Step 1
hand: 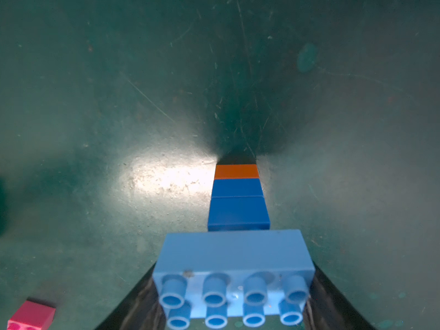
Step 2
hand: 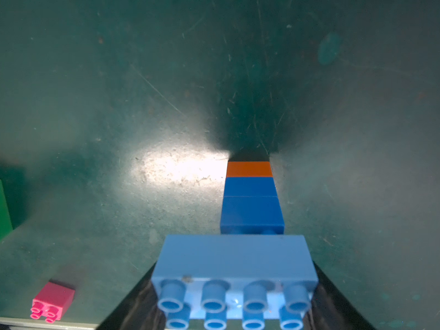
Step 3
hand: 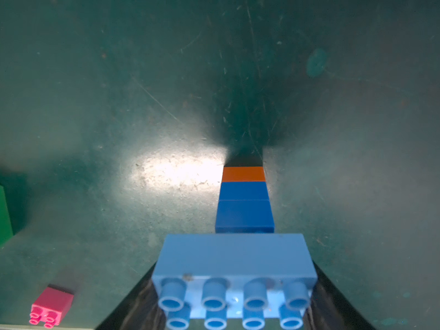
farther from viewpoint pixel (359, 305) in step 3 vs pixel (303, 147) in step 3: Pixel (359, 305) in step 3
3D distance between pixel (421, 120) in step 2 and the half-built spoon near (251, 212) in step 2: 128mm
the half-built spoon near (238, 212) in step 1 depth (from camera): 100mm
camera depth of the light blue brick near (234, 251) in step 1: 76mm
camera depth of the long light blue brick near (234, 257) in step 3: 75mm
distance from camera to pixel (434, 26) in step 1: 106mm
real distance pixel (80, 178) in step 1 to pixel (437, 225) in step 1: 320mm
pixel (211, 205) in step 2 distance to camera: 163mm
